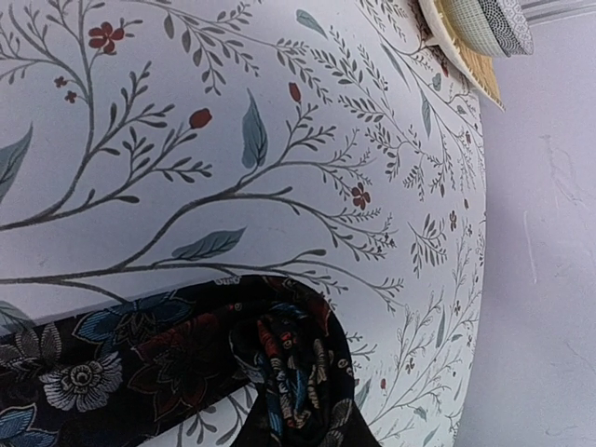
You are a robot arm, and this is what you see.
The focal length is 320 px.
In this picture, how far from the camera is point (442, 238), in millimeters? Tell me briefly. Roughly 231 mm from the viewpoint.
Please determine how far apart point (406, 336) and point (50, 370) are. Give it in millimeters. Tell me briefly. Around 195 mm.
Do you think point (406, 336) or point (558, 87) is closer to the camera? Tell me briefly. Point (406, 336), it seems.
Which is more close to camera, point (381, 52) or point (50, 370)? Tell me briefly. That would be point (50, 370).
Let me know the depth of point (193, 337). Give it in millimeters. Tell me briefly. Depth: 95 mm.
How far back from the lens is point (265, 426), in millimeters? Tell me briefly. 63 mm.
